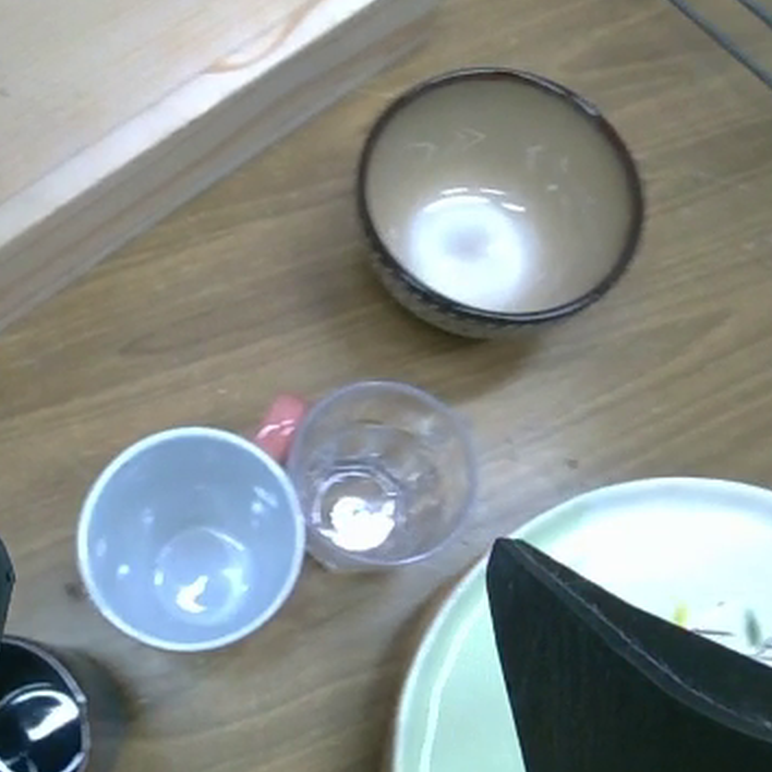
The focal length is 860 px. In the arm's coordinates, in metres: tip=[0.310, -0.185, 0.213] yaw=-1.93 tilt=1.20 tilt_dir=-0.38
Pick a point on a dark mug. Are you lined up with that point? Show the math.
Dark mug: pixel (51, 720)
Where the gripper would land if it went straight down: (244, 634)
Gap right in the picture ~ -0.070 m
Gap up in the picture ~ -0.023 m
Picture right, in the arm's axes = (cos(yaw), sin(yaw)) = (cos(-1.93), sin(-1.93)) = (-0.352, -0.936)
Picture up, in the arm's axes = (-sin(yaw), cos(yaw)) = (0.936, -0.352)
Move = gap right * picture right + gap up * picture up = -0.070 * (-0.352, -0.936) + (-0.023) * (0.936, -0.352) = (0.003, 0.074) m
Target = tip + move = (0.310, -0.185) + (0.003, 0.074) = (0.313, -0.111) m
Distance to move = sqrt(0.003**2 + 0.074**2) = 0.074 m
Lined up (within 0.02 m)? 0.074 >= 0.02, so no
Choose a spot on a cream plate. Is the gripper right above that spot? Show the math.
Cream plate: pixel (740, 563)
Where the gripper would land if it went straight down: (244, 634)
Gap right in the picture ~ 0.176 m
Gap up in the picture ~ 0.030 m
Picture right, in the arm's axes = (cos(yaw), sin(yaw)) = (cos(-1.93), sin(-1.93)) = (-0.352, -0.936)
Picture up, in the arm's axes = (-sin(yaw), cos(yaw)) = (0.936, -0.352)
Move = gap right * picture right + gap up * picture up = 0.176 * (-0.352, -0.936) + 0.030 * (0.936, -0.352) = (-0.034, -0.175) m
Target = tip + move = (0.310, -0.185) + (-0.034, -0.175) = (0.276, -0.360) m
Distance to move = sqrt((-0.034)**2 + (-0.175)**2) = 0.178 m
Lined up (within 0.02 m)? 0.178 >= 0.02, so no
